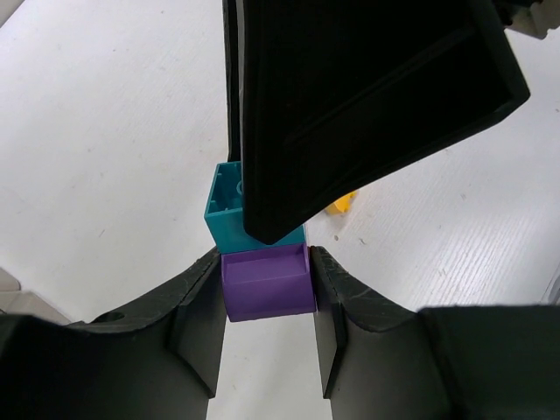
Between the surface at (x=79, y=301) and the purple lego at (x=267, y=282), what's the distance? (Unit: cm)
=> Approximately 32.4 centimeters.
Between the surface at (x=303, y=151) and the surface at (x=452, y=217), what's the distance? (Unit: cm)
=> Approximately 32.3 centimeters.
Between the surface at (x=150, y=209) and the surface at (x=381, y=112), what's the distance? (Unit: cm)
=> Approximately 33.6 centimeters.
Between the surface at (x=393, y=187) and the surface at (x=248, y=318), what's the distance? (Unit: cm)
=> Approximately 28.5 centimeters.
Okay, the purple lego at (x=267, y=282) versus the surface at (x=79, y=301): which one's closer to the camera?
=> The purple lego at (x=267, y=282) is closest.
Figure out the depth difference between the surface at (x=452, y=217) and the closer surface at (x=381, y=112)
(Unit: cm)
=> The gap is 27.7 centimeters.
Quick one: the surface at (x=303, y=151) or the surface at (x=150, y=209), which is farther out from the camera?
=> The surface at (x=150, y=209) is the farther one.
